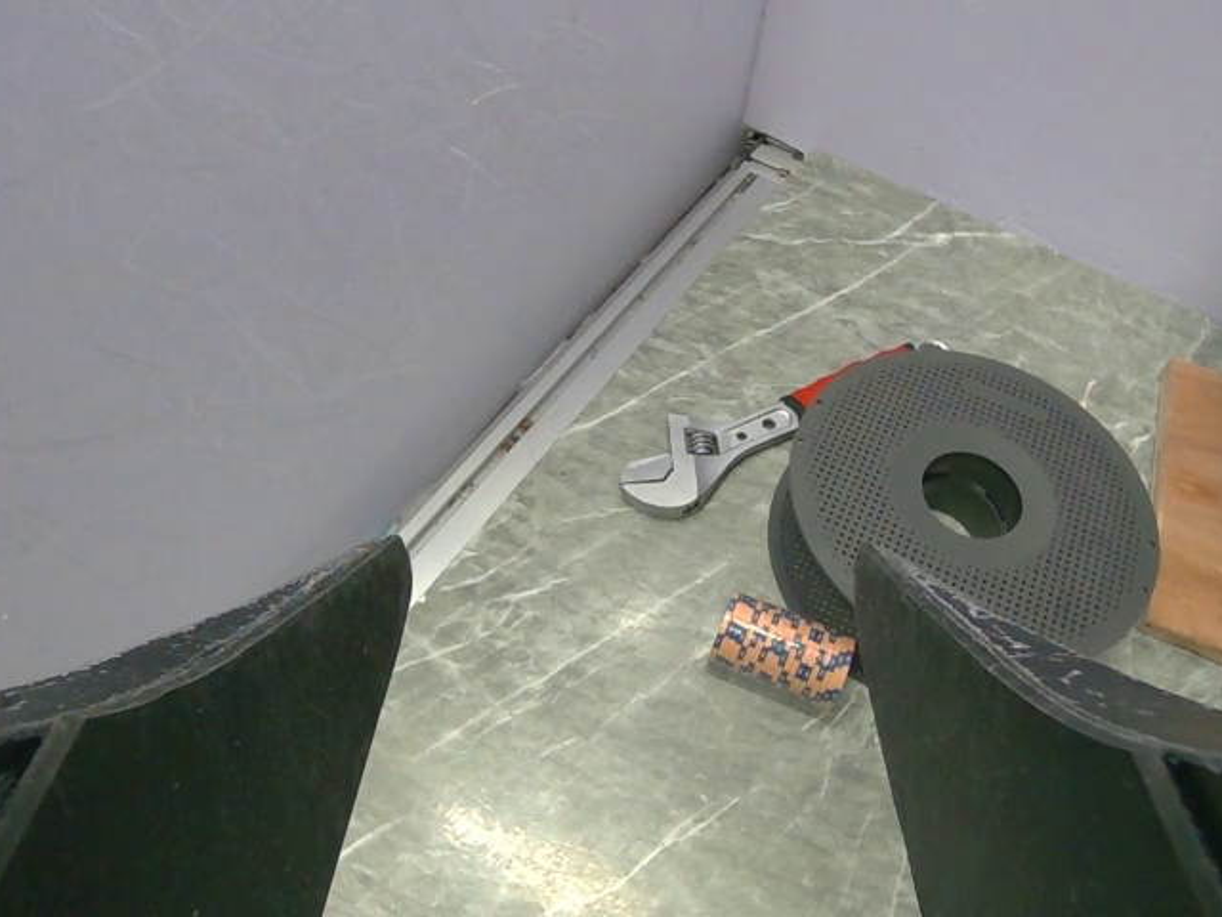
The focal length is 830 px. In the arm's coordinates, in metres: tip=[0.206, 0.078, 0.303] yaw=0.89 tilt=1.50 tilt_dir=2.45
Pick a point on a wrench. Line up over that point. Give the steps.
Wrench: at (667, 482)
Where the gripper would land: (587, 858)
Error right in the image: about 0.036 m
Error up in the image: about 0.204 m
Image right, in the arm's axes = (cos(yaw), sin(yaw)) = (cos(0.89), sin(0.89)) = (0.629, 0.777)
Image up, in the arm's axes = (-sin(yaw), cos(yaw)) = (-0.777, 0.629)
Move = error right * image right + error up * image up = 0.036 * (0.629, 0.777) + 0.204 * (-0.777, 0.629) = (-0.136, 0.156) m
New position = tip + move = (0.206, 0.078) + (-0.136, 0.156) = (0.070, 0.234) m
Length of the move = sqrt((-0.136)^2 + 0.156^2) = 0.207 m
Lined up to begin with (within 0.02 m)? 0.207 >= 0.02, so no
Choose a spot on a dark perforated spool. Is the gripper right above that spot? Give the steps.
Dark perforated spool: at (919, 405)
Where the gripper would land: (587, 858)
Error right in the image: about 0.174 m
Error up in the image: about 0.228 m
Image right, in the arm's axes = (cos(yaw), sin(yaw)) = (cos(0.89), sin(0.89)) = (0.629, 0.777)
Image up, in the arm's axes = (-sin(yaw), cos(yaw)) = (-0.777, 0.629)
Move = error right * image right + error up * image up = 0.174 * (0.629, 0.777) + 0.228 * (-0.777, 0.629) = (-0.068, 0.279) m
New position = tip + move = (0.206, 0.078) + (-0.068, 0.279) = (0.138, 0.357) m
Length of the move = sqrt((-0.068)^2 + 0.279^2) = 0.287 m
Lined up (within 0.02 m)? 0.287 >= 0.02, so no
